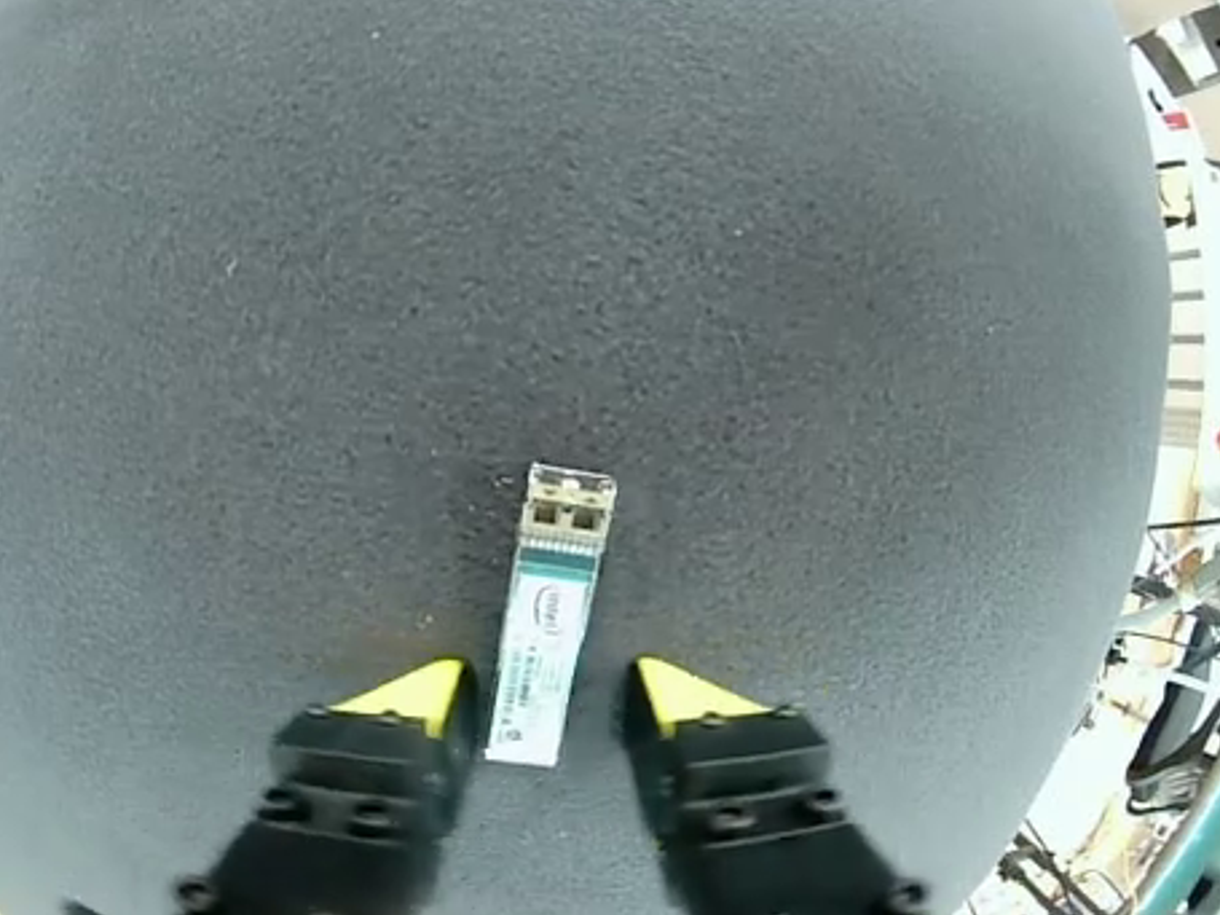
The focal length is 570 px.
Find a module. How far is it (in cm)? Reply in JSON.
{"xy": [548, 599], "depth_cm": 8.8}
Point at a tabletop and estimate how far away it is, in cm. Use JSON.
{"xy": [470, 170], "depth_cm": 9.1}
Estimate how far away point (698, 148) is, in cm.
9.3
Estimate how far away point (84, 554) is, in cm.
8.9
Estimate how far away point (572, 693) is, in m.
0.099
